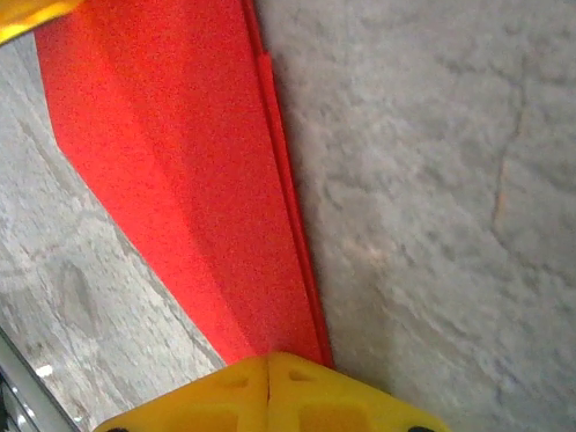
The surface at <97, 367> is further than the surface at <140, 171> by how much? Reply in plain English.
The extra depth of the surface at <97, 367> over the surface at <140, 171> is 54 millimetres.
Depth of the surface at <482, 176> from the viewer? Reply in plain English.
The distance from the camera to the surface at <482, 176> comes out to 60 millimetres.
Estimate how far from the lens the surface at <198, 417> is. Reply in plain English.
The estimated depth of the surface at <198, 417> from the camera is 71 millimetres.
